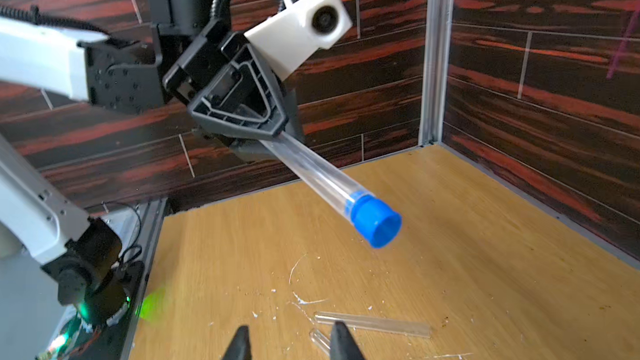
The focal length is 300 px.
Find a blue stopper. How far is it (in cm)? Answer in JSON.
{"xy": [378, 222], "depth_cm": 11.4}
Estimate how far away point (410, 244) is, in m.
0.511
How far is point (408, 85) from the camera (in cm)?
76.4
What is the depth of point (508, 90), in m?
0.566
